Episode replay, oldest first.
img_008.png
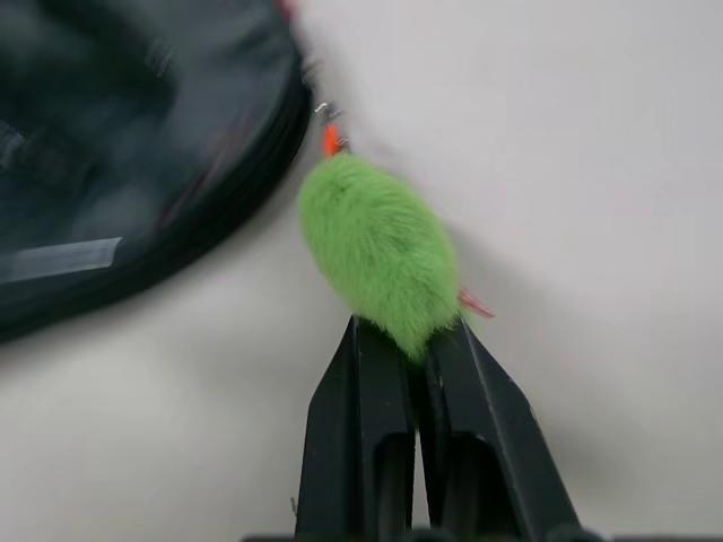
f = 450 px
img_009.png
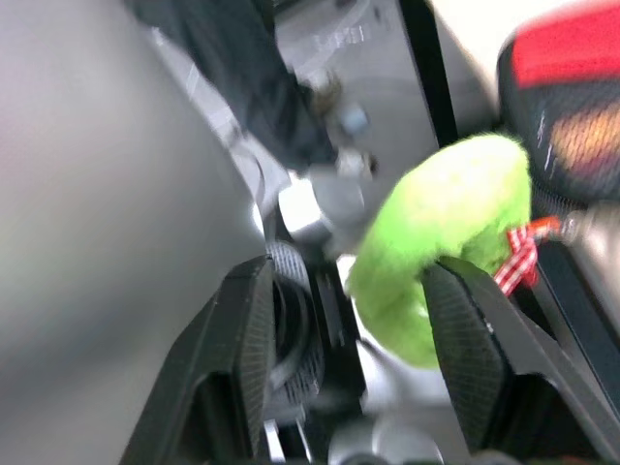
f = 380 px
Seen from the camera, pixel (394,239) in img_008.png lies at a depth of 8.0 centimeters.
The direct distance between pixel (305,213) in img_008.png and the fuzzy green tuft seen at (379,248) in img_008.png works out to 2.1 centimeters.
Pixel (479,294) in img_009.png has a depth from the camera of 7.5 centimeters.
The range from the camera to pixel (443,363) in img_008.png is 6.8 centimeters.
